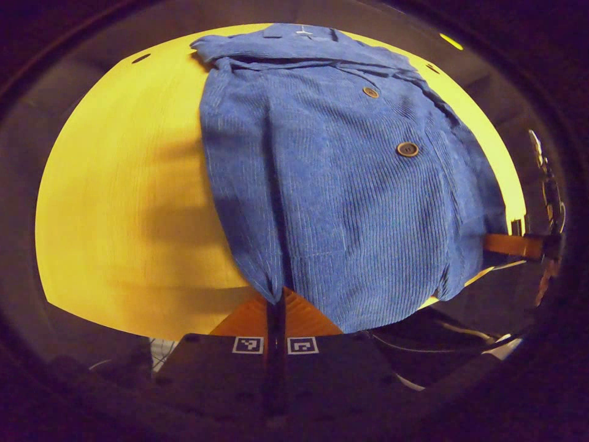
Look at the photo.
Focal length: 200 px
- depth of point (330, 329): 8.8 cm
- point (235, 322) depth (from camera): 9.3 cm
- est. distance point (315, 152) to point (393, 209): 8.0 cm
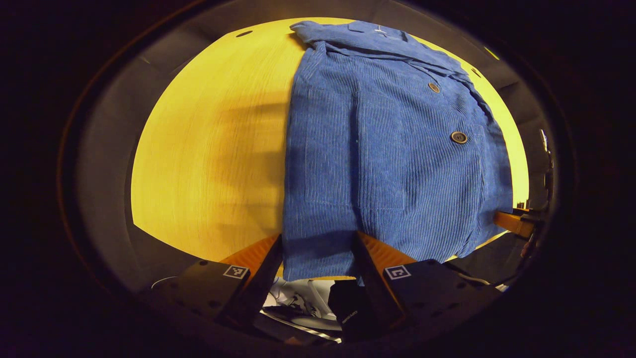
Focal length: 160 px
- depth of point (402, 113): 14.8 cm
- point (390, 101) depth (from camera): 14.7 cm
- est. distance point (228, 124) to point (418, 164): 21.7 cm
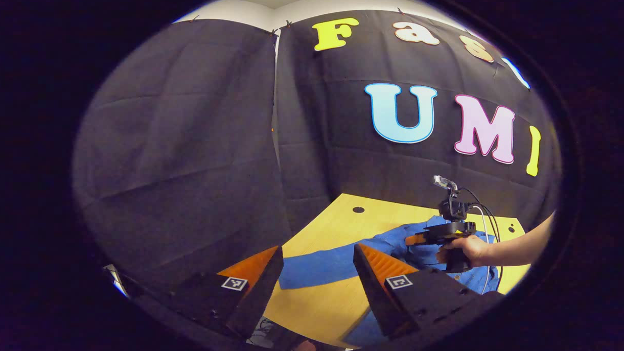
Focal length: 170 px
- depth of point (253, 95): 75.4 cm
- point (407, 73) depth (from camera): 48.5 cm
- est. distance point (391, 136) to point (246, 167): 70.9 cm
